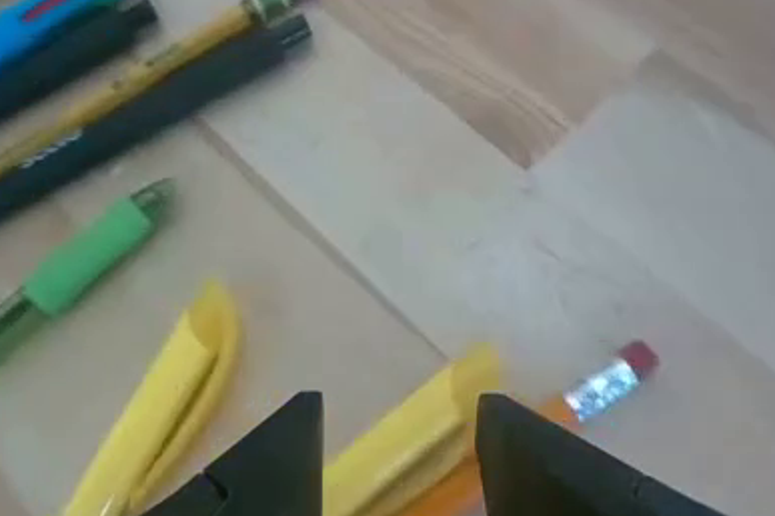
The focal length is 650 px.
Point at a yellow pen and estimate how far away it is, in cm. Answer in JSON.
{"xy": [181, 391], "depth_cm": 14.4}
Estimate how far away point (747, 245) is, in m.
0.136
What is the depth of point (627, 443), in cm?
13.0
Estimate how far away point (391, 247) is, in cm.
15.2
